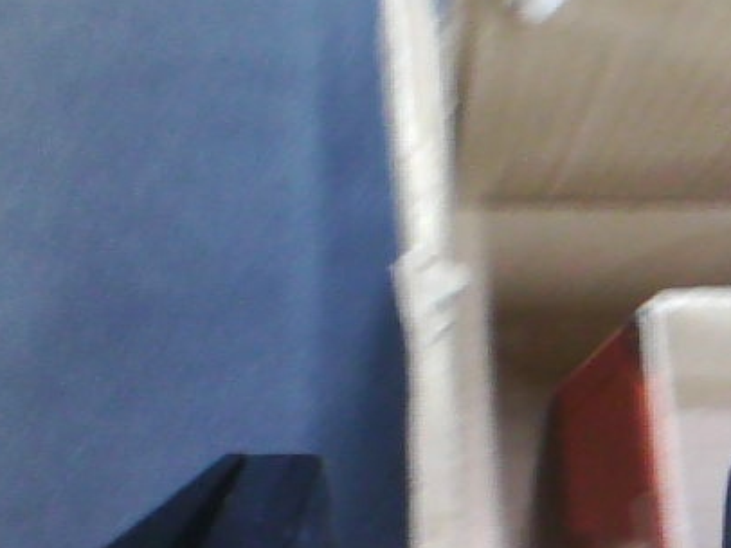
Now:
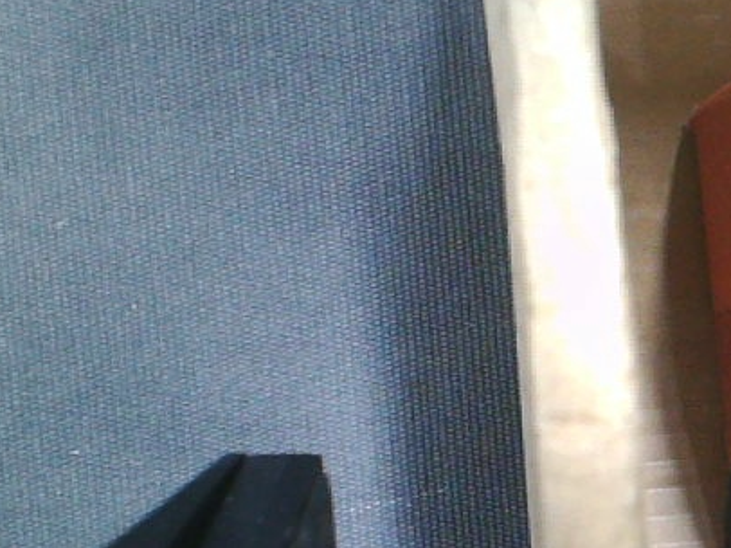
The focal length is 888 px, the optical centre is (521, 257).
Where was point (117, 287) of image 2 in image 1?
[119, 503]
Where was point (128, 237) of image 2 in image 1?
[134, 464]
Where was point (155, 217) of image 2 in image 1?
[157, 450]
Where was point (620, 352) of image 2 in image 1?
[463, 514]
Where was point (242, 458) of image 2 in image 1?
on the gripper
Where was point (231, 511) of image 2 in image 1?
on the gripper
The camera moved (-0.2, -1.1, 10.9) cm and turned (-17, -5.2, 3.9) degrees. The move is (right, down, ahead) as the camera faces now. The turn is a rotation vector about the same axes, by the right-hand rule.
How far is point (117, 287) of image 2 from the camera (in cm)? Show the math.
In image 1: (119, 503)
Lens distortion: small
Corrected for the turn = (119, 503) rotated by (17, 5.2, -3.9) degrees = (234, 252)
Shift in x = 234 - 117 = 117 px
Pixels from centre = 234 - 521 = -287 px
Depth = (focal length × move right - pixels from centre × move ahead) / shift = (888 × (-0.2) - (-287) × 10.9) / 117 = (-177.6 - (-3128.3)) / 117 = 2950.7 / 117 = 25.2 cm
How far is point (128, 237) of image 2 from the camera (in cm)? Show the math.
In image 1: (134, 464)
Lens distortion: small
Corrected for the turn = (134, 464) rotated by (17, 5.2, -3.9) degrees = (241, 216)
Shift in x = 241 - 128 = 113 px
Pixels from centre = 241 - 521 = -280 px
Depth = (focal length × move right - pixels from centre × move ahead) / shift = (888 × (-0.2) - (-280) × 10.9) / 113 = (-177.6 - (-3052)) / 113 = 2874.4 / 113 = 25.4 cm
